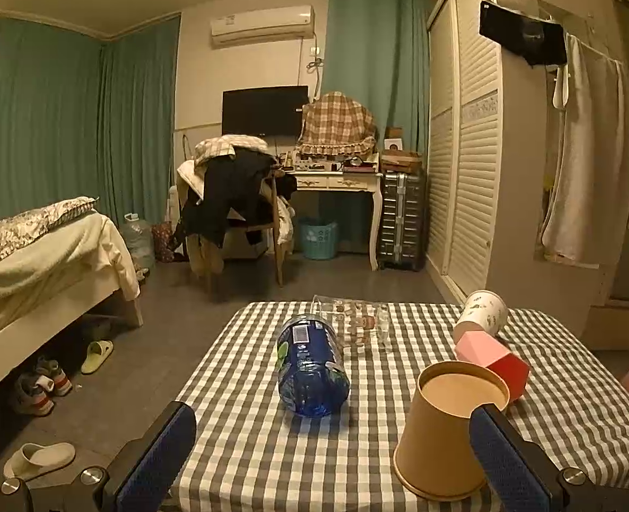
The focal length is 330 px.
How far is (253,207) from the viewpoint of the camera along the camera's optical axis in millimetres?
1593

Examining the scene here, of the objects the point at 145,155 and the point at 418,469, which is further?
the point at 145,155

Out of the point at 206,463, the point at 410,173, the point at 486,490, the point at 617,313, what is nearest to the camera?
the point at 486,490

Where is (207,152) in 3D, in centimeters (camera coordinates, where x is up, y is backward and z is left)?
(54.3, -159.6, 54.4)

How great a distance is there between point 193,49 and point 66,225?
94.96 inches

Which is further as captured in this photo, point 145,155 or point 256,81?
point 145,155

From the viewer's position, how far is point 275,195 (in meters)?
1.915

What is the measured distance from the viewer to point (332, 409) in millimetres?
301

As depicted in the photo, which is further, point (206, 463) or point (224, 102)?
point (224, 102)

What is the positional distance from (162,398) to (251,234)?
1535mm

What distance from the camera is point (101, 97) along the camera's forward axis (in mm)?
2737

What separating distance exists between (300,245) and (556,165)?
2001 millimetres

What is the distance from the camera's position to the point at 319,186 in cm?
231.9

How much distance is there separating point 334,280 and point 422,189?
903mm

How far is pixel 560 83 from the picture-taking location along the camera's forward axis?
94.5 cm

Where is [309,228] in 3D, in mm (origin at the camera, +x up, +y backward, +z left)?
(214, -2581, 37)

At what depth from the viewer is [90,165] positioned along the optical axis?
2.826 meters

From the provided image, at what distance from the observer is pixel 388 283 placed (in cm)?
216.6

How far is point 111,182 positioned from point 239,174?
2.385m

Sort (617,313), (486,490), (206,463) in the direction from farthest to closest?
(617,313) → (206,463) → (486,490)

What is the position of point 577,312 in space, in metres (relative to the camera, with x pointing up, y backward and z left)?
(-0.207, -1.176, -1.211)

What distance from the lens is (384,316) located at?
0.514 metres

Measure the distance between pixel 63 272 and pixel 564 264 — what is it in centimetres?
201.4
